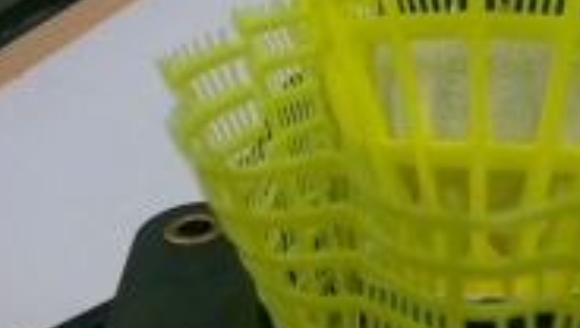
Prompt: Where along the depth axis is the point at (x=193, y=7), counting from the camera? (Unit: millimeters) Reply in plain English.
Response: I'd say 427 mm.

Prompt: How much extra depth does the point at (x=86, y=102) have over the point at (x=345, y=301)? (Unit: millimeters) Reply in plain English.
Response: About 312 mm.

Prompt: From this vantage point, how far off is the point at (x=417, y=320)? (Unit: millimeters) Reply in plain English.
Response: Looks like 60 mm.

Prompt: Which has the lower depth value, the point at (x=181, y=178) or the point at (x=253, y=304)? Reply in plain English.
Response: It looks like the point at (x=253, y=304) is nearer.

Prompt: I'd like to know the distance between the point at (x=181, y=178) and the point at (x=193, y=7). (Unit: millimeters) Reply in plain English.
Response: It's about 163 mm.

Prompt: How far is the point at (x=417, y=320) to the point at (x=115, y=212)? (Unit: millimeters) Reply in plain English.
Response: Looks like 248 mm.

Prompt: Q: distance between the point at (x=86, y=102) and the point at (x=253, y=304)? (Unit: millimeters) Reply in plain English.
Response: Roughly 320 mm.

